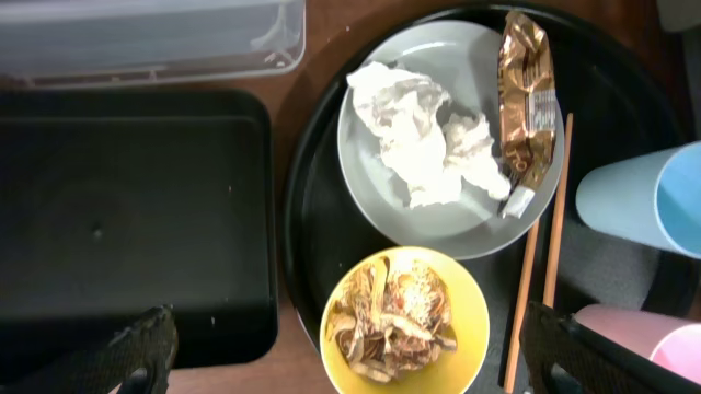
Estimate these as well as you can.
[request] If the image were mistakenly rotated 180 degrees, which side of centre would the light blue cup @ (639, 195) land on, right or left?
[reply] Left
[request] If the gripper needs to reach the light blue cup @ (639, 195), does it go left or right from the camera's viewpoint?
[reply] Right
